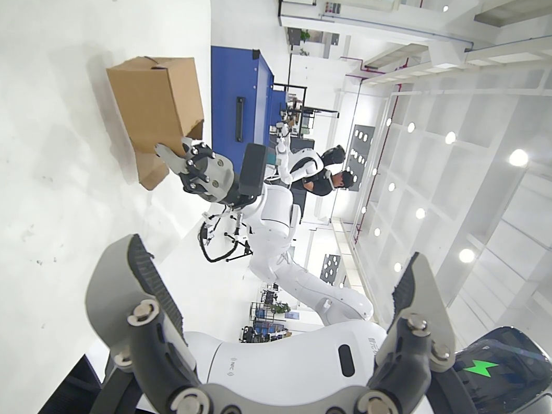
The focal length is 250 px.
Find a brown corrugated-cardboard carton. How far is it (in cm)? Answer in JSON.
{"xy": [157, 94], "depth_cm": 30.6}
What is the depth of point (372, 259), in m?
7.262
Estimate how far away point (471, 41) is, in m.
4.054
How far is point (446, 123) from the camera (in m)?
4.929
